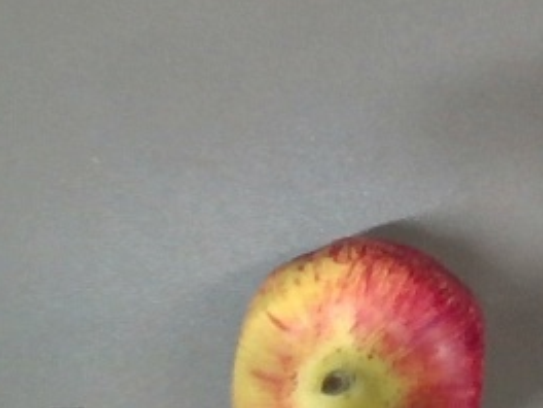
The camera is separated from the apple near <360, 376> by 20.1 centimeters.
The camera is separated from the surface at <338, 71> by 25.9 centimeters.
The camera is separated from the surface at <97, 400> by 28.6 centimeters.
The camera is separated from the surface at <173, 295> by 27.7 centimeters.
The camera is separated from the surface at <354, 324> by 19.9 centimeters.
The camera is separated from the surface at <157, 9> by 27.5 centimeters.
